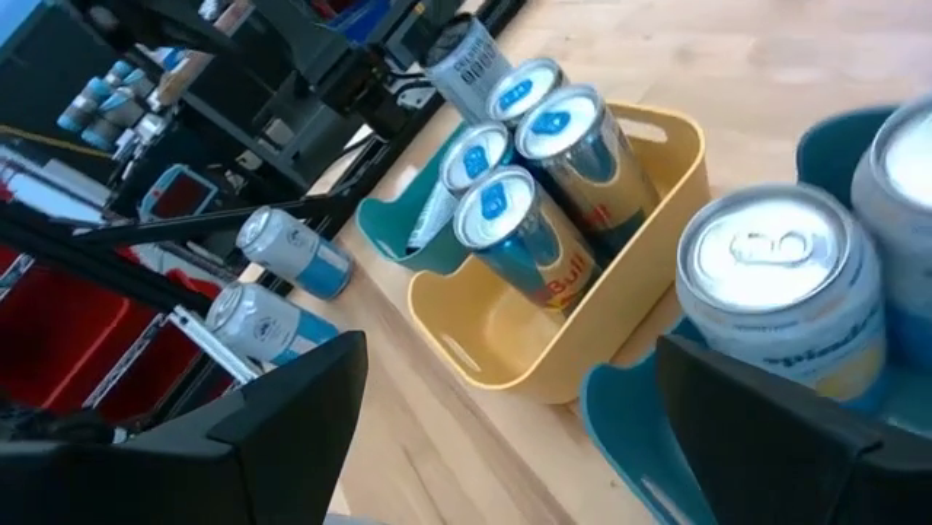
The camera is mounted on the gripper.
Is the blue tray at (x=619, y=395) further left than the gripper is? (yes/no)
No.
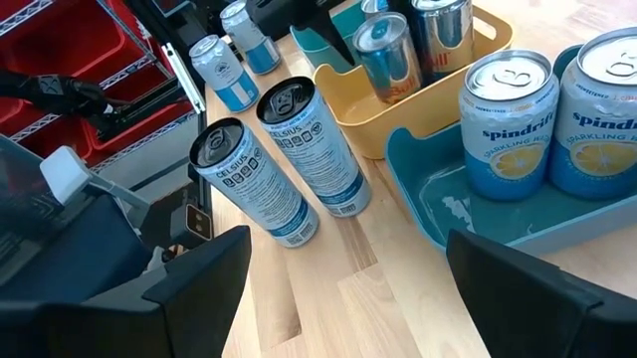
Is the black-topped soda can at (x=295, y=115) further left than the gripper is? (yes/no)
Yes.
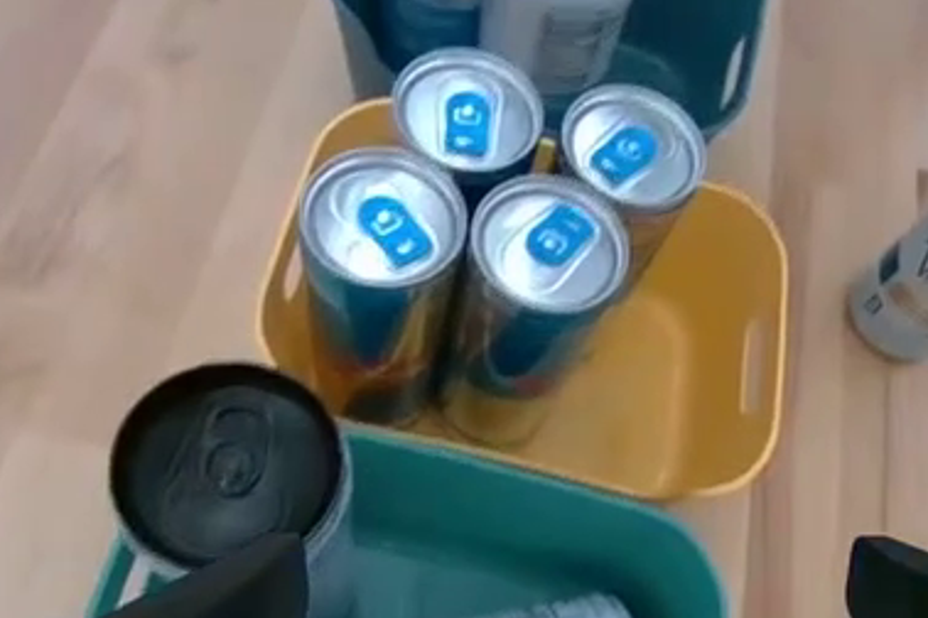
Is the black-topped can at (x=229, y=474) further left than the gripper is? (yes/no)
Yes.
